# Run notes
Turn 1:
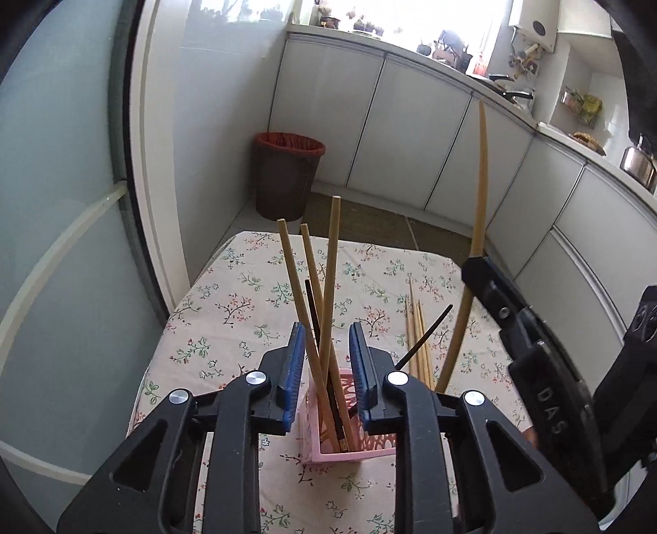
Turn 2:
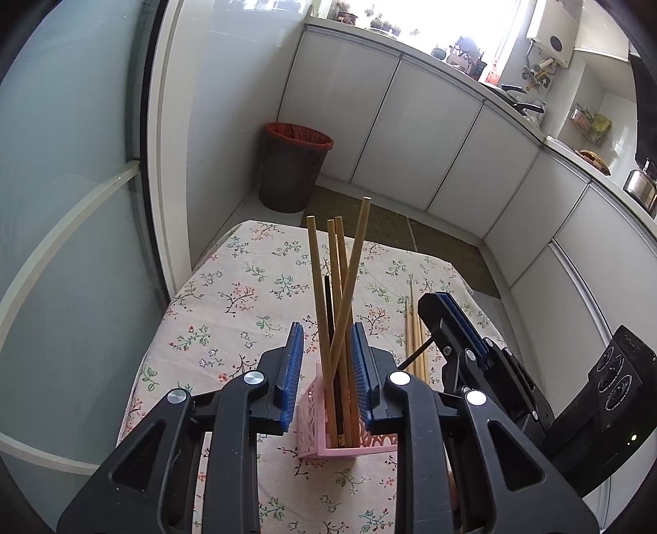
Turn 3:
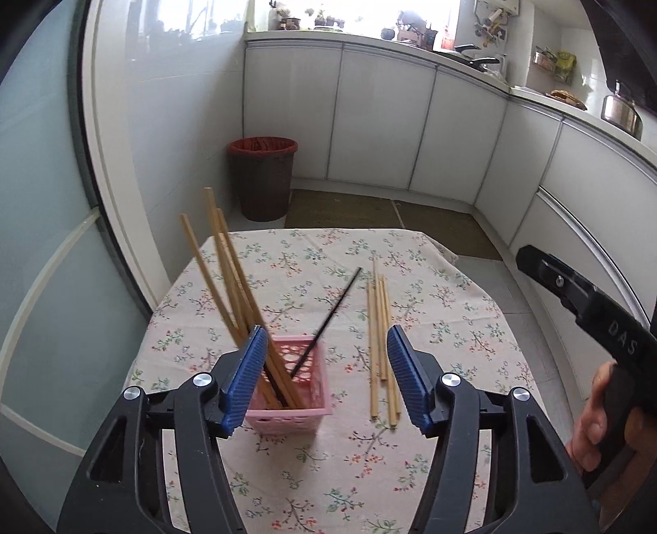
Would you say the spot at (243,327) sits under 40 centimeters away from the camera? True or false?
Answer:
True.
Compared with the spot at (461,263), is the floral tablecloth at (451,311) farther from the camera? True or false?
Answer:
False.
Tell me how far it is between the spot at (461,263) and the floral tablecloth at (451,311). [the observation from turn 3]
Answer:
About 63.7 centimeters.
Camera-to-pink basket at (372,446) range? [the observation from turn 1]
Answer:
About 18.8 centimeters.
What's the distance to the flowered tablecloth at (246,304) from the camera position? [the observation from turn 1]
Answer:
About 34.1 centimeters.
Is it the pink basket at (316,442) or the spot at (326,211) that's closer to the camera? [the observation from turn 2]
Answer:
The pink basket at (316,442).
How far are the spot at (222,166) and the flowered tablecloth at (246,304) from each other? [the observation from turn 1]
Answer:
About 50.4 centimeters.
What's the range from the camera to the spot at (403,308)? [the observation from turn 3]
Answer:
About 39.2 centimeters.
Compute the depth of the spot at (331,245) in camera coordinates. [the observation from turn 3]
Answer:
About 47.5 centimeters.
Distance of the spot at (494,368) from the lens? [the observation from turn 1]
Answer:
About 34.4 centimeters.
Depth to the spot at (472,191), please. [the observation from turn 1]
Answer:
About 106.4 centimeters.
